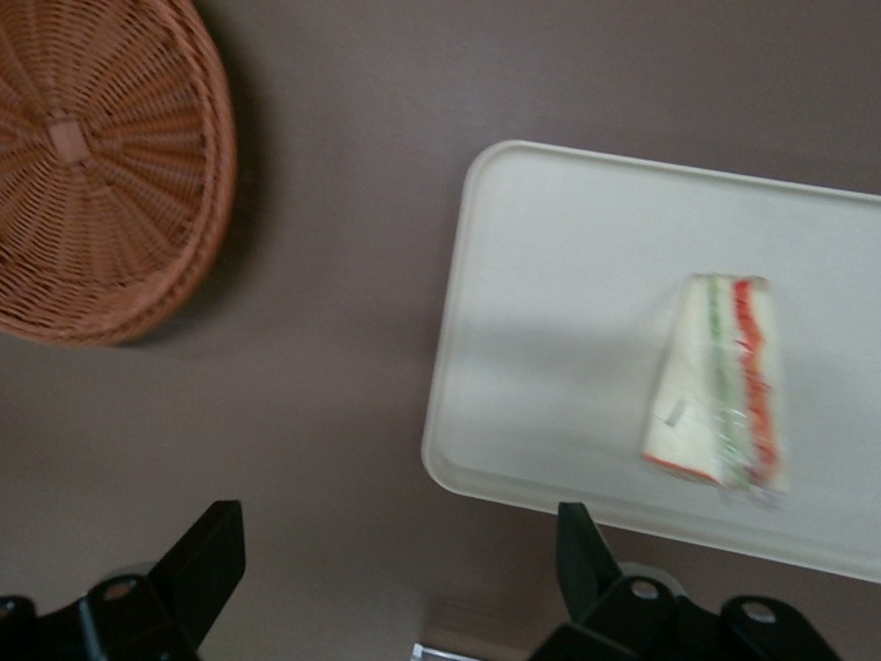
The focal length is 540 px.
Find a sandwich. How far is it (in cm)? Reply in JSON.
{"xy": [717, 386], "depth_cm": 37.8}
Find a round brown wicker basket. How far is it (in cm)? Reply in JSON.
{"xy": [95, 152], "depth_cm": 39.4}
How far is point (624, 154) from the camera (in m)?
0.355
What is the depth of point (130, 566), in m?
0.497
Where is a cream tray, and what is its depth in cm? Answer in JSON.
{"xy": [551, 329], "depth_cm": 38.8}
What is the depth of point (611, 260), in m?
0.370
